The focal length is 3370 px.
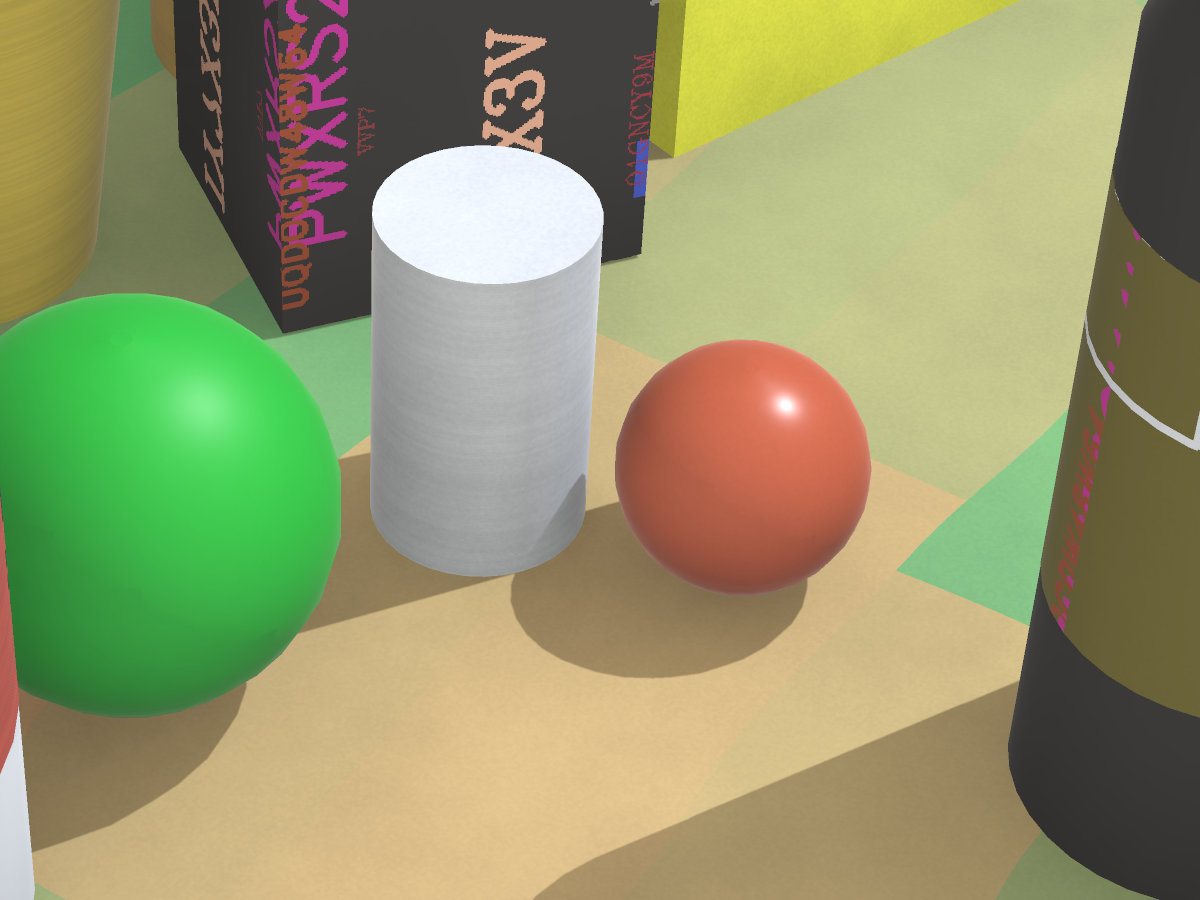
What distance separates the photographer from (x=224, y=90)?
0.617m

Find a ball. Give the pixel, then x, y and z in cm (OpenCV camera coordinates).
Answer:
[742,467], at (2.3, 0.3, 54.2)

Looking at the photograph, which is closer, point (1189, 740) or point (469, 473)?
point (1189, 740)

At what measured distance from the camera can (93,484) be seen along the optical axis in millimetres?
498

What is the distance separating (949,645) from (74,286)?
179mm

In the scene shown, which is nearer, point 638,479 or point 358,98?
point 638,479

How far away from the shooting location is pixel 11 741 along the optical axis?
1.578 ft

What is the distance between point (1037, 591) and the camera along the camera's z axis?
52.4 centimetres

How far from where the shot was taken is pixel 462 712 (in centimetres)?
54.7

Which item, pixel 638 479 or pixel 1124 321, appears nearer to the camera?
pixel 1124 321

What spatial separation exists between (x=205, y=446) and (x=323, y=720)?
0.203ft

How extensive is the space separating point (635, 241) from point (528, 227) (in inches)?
3.84

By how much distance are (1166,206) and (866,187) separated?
21.1 centimetres

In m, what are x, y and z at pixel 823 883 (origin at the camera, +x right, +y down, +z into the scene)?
(0.035, 0.067, 0.523)

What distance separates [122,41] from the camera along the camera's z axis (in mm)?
688

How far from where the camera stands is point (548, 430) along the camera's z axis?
55.6 cm

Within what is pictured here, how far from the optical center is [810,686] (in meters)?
0.556

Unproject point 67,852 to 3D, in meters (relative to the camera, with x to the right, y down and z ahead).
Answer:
(-0.082, 0.062, 0.520)
